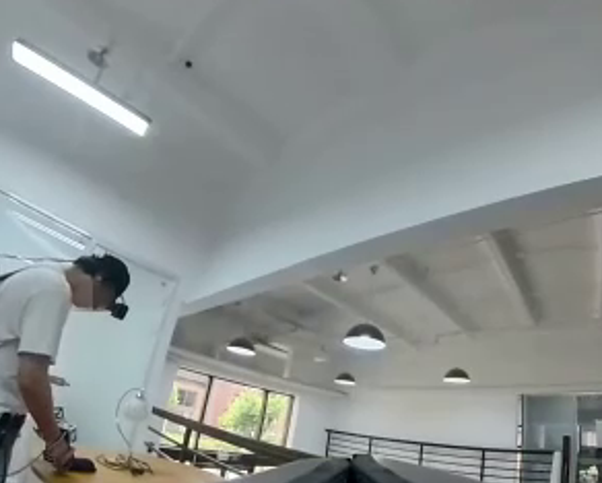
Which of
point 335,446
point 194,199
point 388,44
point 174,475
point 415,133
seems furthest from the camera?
point 335,446

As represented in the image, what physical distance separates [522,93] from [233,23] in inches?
86.58

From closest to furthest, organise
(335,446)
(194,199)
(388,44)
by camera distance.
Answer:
(388,44), (194,199), (335,446)

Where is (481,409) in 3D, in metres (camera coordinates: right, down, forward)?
(3.517, 3.246, 4.894)

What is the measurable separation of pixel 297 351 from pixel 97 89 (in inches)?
225.69

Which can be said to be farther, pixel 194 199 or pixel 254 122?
pixel 194 199

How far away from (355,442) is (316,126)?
632.9cm

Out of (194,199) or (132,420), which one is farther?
(194,199)

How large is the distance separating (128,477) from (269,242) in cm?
185.5

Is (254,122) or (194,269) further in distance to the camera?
(194,269)

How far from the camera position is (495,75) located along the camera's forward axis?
1.640 m

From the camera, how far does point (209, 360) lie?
598.1cm

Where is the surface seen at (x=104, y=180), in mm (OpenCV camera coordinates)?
(-2249, -747, 3431)

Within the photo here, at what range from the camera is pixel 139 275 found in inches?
129.66

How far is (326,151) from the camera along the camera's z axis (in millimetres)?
2638

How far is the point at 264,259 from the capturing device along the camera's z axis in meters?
2.464

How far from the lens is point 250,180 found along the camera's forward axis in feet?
12.086

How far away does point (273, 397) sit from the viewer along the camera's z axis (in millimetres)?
6466

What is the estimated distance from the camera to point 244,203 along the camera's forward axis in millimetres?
3480

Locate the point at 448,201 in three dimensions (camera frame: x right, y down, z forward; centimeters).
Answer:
(69.7, -21.2, 140.7)

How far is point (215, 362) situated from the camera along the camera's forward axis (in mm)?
6004

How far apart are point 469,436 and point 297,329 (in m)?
4.200

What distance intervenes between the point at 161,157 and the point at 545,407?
784.4 cm
